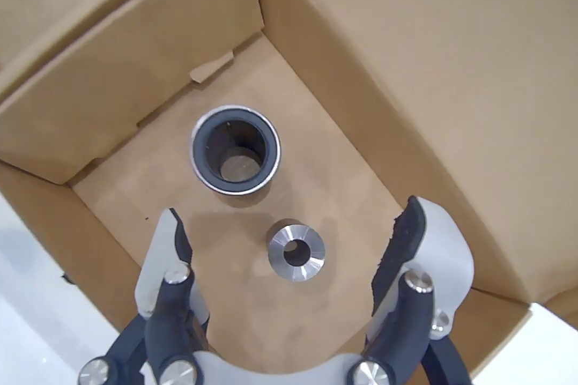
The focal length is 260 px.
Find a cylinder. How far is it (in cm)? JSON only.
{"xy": [234, 143], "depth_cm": 17.6}
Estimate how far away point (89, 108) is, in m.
0.159
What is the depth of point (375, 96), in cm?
15.1
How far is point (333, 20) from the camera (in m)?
0.140
